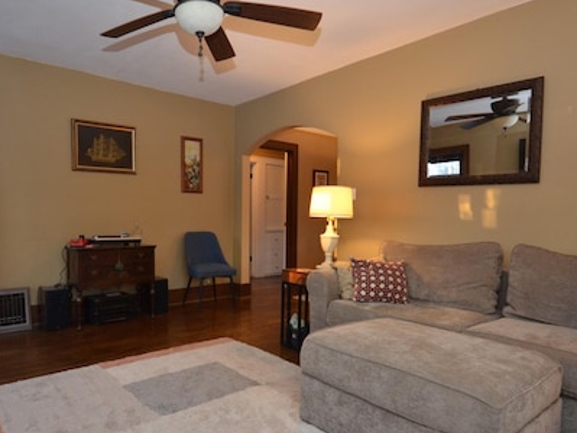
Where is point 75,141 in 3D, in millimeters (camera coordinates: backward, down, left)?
(-4147, -814, 2317)

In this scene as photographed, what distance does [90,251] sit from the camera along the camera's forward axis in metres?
3.88

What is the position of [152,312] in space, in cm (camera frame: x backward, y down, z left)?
(-440, 109, 156)

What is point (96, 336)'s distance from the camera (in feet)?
11.6

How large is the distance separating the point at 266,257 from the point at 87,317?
12.2ft

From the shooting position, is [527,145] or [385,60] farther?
[385,60]

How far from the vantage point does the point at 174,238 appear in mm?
5041

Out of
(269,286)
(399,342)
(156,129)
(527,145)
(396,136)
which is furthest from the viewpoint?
(269,286)

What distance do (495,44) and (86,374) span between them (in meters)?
3.86

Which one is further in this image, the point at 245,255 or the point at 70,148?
the point at 245,255

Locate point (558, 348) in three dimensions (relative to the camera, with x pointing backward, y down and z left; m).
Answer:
(-2.17, 0.66, -1.34)

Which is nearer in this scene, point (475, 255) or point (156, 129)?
point (475, 255)

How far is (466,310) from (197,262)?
123 inches

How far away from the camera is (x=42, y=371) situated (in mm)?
2687

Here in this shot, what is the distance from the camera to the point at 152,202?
4.81 m

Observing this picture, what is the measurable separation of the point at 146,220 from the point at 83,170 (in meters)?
0.94

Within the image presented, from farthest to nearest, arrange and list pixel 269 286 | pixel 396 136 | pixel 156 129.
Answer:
pixel 269 286 > pixel 156 129 > pixel 396 136

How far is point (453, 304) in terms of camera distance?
3070 mm

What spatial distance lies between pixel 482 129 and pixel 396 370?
7.40 ft

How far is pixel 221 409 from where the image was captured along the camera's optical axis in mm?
2250

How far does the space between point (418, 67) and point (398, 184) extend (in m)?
1.02

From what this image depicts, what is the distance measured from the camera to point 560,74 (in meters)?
2.99

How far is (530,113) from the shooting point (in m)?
3.10
